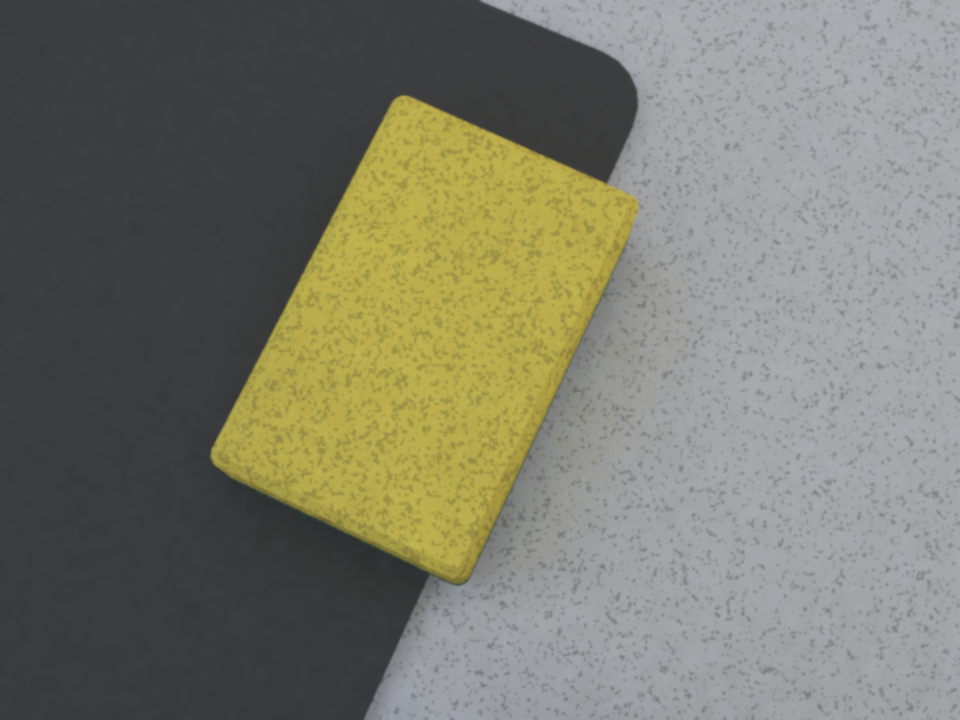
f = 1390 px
From where the picture was taken, the sponge at x=427, y=339 is about 27.8 cm away.
In camera coordinates, the point at x=538, y=181 has a depth of 28.6 cm.
The camera depth at the point at x=105, y=683 is 28.7 cm.
The camera sees the point at x=507, y=166 at a depth of 28.6 cm.
